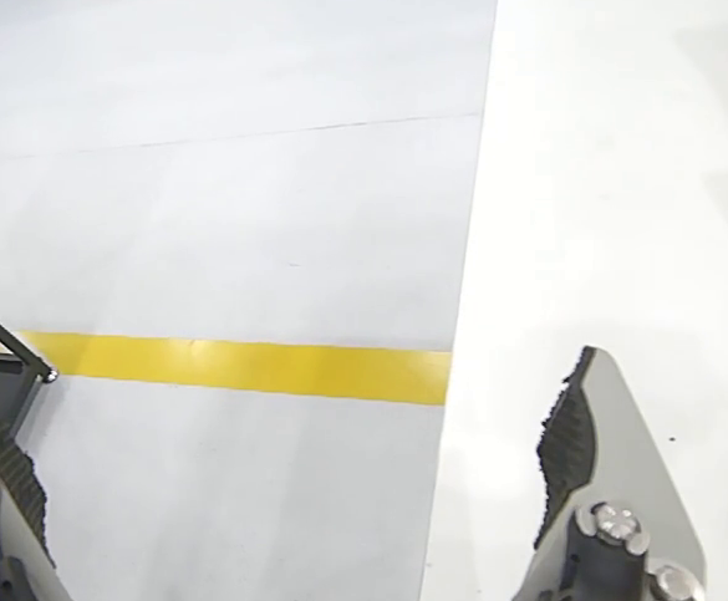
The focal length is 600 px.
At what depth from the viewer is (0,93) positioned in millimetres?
1787

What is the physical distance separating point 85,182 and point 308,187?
60.1 cm

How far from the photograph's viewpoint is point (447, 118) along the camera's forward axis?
1314mm

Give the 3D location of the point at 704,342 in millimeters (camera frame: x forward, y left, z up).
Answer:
(259, -137, -17)

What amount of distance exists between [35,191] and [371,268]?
94.7cm

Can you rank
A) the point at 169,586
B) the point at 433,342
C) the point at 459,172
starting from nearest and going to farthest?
1. the point at 169,586
2. the point at 433,342
3. the point at 459,172

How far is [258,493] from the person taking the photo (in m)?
0.903

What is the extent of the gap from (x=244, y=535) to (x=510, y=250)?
725mm

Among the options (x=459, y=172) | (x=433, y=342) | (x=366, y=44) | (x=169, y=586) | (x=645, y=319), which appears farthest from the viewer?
(x=366, y=44)

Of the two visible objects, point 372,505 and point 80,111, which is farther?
point 80,111

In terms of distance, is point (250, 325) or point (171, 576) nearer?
point (171, 576)

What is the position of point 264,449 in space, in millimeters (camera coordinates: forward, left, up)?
(947, 159, -241)

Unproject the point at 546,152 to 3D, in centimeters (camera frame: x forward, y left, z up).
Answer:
(33.5, -9.6, 7.8)

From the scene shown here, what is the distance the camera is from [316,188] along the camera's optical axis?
126.0cm

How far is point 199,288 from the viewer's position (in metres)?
1.160

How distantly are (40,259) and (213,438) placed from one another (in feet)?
2.219

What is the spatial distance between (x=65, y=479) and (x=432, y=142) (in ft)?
3.179

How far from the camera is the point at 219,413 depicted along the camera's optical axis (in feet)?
3.268

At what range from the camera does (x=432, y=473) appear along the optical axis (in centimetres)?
89.4

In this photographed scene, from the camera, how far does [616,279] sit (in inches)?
11.17

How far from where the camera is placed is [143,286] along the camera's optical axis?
1188 millimetres

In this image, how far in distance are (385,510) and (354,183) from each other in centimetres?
66.8

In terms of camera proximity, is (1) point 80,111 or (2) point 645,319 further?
(1) point 80,111
